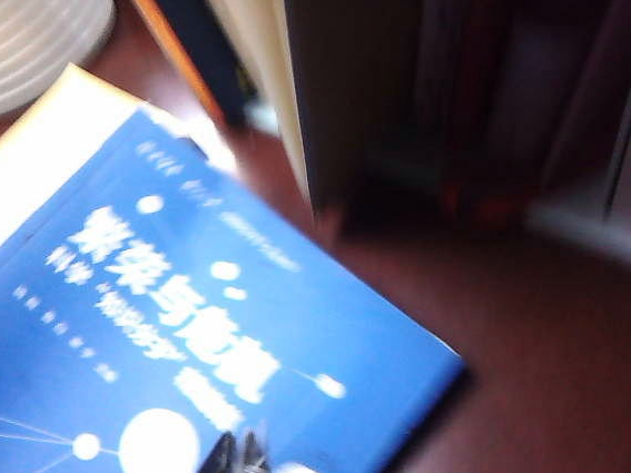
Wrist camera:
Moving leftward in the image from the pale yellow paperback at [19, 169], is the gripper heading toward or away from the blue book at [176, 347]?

away from

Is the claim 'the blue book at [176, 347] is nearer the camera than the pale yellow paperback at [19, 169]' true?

yes

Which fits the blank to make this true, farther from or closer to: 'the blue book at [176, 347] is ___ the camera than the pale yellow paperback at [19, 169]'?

closer to

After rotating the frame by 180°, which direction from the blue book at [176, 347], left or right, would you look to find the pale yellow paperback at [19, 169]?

right

